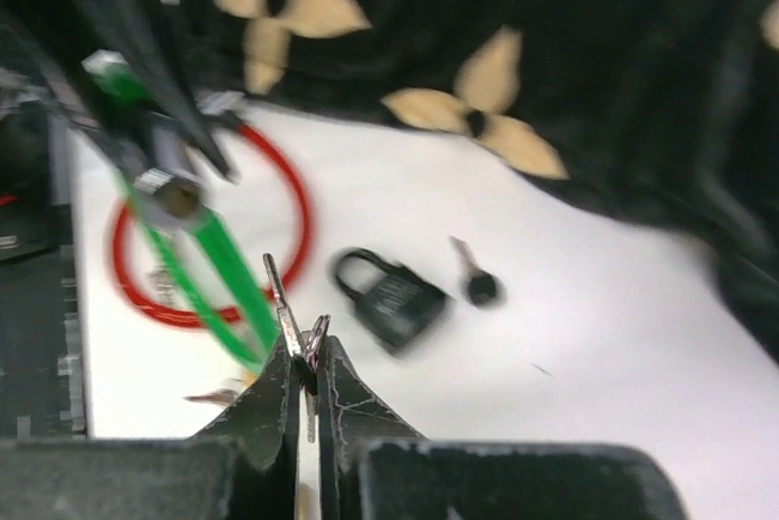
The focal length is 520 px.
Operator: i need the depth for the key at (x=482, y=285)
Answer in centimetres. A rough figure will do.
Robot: That's 38 cm.
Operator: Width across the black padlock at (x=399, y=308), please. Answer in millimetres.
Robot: My estimate is 51 mm.
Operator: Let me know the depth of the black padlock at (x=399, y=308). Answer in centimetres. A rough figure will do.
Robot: Roughly 35 cm.
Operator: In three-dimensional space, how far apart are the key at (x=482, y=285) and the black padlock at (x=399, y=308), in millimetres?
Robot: Around 74 mm.
